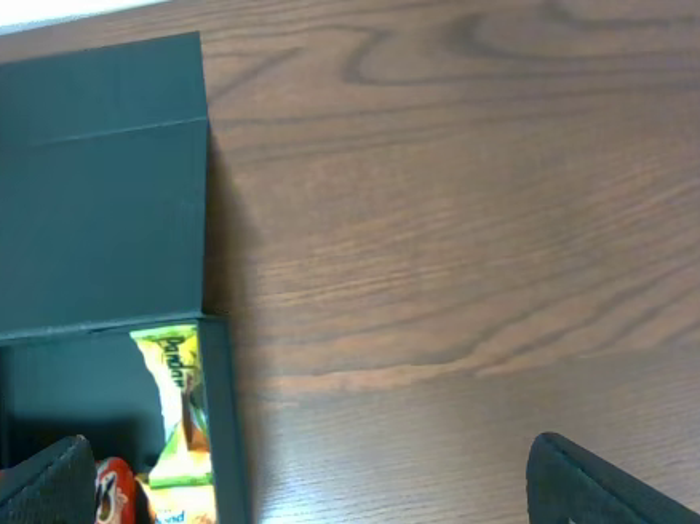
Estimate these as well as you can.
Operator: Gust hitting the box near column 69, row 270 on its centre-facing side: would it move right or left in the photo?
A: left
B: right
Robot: A
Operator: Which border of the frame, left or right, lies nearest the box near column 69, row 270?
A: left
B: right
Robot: A
